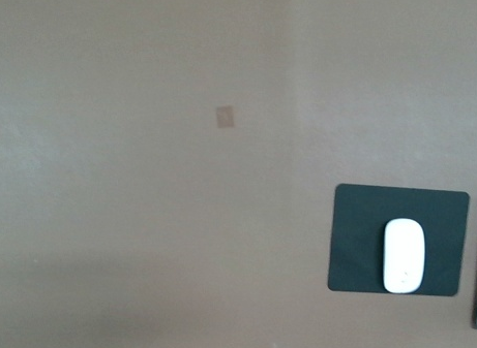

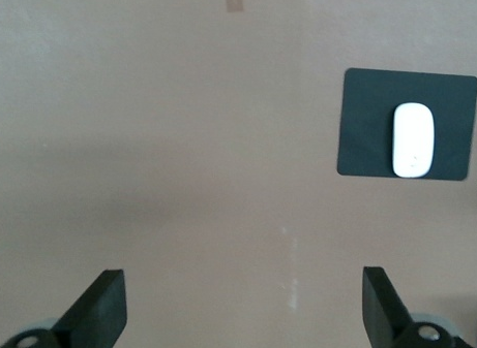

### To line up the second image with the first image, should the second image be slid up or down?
down

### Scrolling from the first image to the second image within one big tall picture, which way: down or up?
down

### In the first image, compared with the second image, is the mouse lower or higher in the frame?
lower

